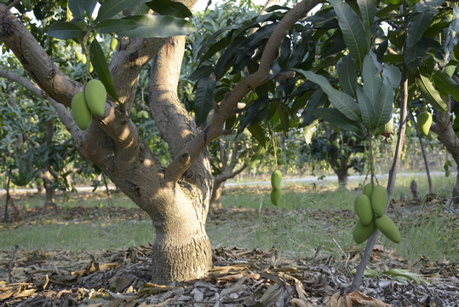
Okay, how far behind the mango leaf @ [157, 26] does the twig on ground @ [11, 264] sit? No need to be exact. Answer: roughly 1.3 metres
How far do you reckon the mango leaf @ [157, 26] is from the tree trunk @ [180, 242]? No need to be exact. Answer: roughly 1.2 metres
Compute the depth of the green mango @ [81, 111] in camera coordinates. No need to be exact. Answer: roughly 1.8 metres
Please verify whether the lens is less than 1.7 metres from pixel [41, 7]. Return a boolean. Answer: false
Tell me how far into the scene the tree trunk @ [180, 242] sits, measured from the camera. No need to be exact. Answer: roughly 2.8 metres
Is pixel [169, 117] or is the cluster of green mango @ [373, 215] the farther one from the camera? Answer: pixel [169, 117]
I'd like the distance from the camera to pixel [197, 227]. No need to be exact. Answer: roughly 2.9 metres
